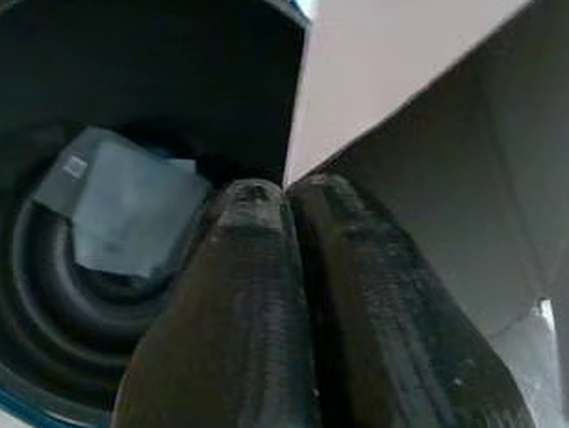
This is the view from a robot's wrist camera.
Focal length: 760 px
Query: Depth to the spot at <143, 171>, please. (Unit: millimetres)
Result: 696 mm
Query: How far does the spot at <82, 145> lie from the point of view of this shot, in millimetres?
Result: 685 mm
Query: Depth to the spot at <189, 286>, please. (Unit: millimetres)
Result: 69 mm
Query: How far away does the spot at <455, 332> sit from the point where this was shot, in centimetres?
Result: 6.6 cm
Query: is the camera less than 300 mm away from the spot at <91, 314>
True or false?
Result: False
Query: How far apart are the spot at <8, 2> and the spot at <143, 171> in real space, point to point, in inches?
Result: 11.0 in
